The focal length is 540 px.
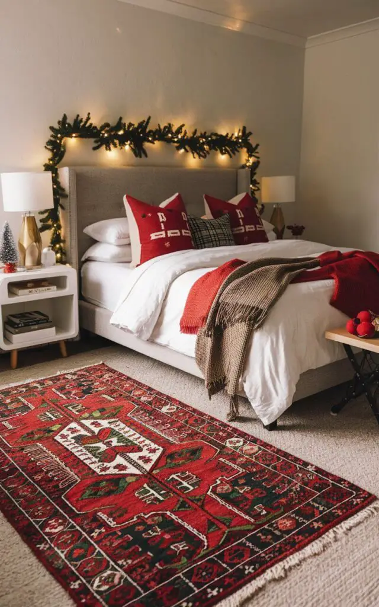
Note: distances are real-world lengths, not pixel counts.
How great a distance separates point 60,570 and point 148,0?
13.7 ft

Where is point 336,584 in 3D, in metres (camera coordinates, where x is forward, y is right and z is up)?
(1.69, 0.46, -0.88)

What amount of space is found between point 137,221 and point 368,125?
8.82 feet

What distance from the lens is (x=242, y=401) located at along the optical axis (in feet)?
9.99

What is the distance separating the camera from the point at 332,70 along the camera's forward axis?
538cm

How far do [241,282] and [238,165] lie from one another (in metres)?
2.79

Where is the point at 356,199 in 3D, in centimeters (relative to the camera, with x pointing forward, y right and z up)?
(539, 167, 104)

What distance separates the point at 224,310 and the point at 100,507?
1138 millimetres

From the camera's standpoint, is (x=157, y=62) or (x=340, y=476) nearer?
(x=340, y=476)

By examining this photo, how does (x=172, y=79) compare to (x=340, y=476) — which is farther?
(x=172, y=79)

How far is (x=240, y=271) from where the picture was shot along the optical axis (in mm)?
2949

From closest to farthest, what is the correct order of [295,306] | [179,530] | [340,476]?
[179,530], [340,476], [295,306]

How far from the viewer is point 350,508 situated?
2043mm

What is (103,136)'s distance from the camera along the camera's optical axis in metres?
4.25

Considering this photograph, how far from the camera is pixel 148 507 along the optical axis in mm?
2068

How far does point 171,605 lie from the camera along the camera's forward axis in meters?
1.59

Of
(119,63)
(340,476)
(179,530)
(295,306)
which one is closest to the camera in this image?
(179,530)

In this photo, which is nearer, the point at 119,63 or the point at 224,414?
the point at 224,414

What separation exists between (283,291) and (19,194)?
6.15ft

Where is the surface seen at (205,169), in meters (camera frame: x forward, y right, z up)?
(4.84, 0.15, 1.20)

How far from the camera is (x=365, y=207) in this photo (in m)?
5.33

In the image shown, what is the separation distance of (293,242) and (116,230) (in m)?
1.32

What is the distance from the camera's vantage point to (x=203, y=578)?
1.70 m
